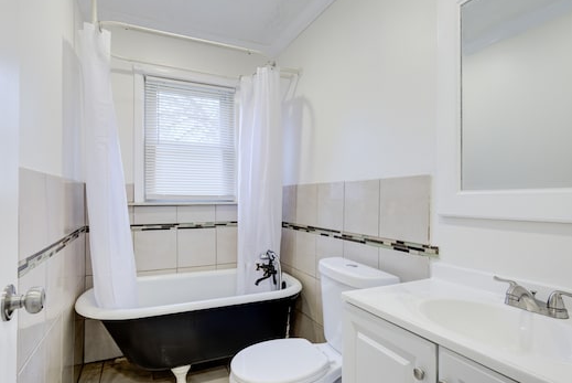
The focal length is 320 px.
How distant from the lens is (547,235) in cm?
97

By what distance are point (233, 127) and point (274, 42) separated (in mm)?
811

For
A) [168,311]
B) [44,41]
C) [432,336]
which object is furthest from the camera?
[168,311]

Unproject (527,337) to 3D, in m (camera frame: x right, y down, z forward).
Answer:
(0.72, 0.43, 0.93)

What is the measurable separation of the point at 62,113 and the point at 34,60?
46 cm

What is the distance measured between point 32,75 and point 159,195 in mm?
1431

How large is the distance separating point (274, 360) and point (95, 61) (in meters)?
1.90

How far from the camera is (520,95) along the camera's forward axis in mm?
1106

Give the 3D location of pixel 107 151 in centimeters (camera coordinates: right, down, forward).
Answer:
(-103, -23, 189)

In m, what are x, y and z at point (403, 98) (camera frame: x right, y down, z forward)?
(0.56, -0.44, 1.49)

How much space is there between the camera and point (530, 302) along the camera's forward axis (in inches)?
37.2

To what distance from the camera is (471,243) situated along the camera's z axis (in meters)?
1.19

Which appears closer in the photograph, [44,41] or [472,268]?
[472,268]

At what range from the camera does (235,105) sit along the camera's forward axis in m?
2.80

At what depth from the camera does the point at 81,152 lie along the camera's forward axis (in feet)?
6.96

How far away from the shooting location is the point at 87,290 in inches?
86.2

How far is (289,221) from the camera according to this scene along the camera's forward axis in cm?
257

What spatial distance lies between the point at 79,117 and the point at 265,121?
118cm

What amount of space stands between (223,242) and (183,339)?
949 mm

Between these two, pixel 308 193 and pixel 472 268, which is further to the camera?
pixel 308 193

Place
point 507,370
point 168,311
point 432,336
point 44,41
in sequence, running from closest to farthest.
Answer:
point 507,370 < point 432,336 < point 44,41 < point 168,311

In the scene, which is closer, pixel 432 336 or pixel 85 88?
pixel 432 336

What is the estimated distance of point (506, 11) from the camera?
1.14 metres
